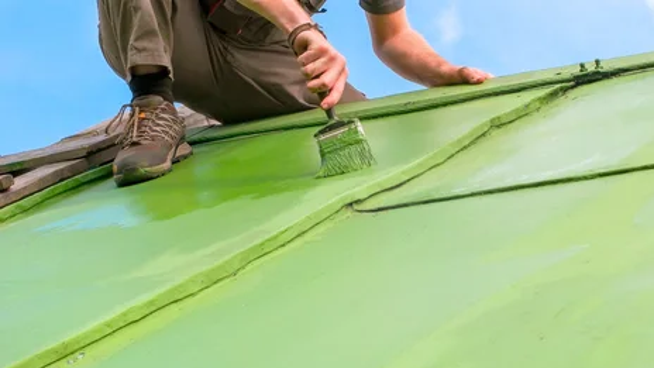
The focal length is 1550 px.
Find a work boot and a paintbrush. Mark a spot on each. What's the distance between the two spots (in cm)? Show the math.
Work boot: pixel (150, 141), depth: about 342.8 cm
Paintbrush: pixel (343, 145), depth: about 288.5 cm
Gap in the image plane: about 45.7 cm
Depth gap = 342.8 - 288.5 = 54.3 cm
Total distance = sqrt(gap in the image plane^2 + depth gap^2) = sqrt(45.7^2 + 54.3^2) = 71.0 cm
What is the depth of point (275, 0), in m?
3.252
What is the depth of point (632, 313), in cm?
204.1
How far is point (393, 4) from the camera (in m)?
4.049
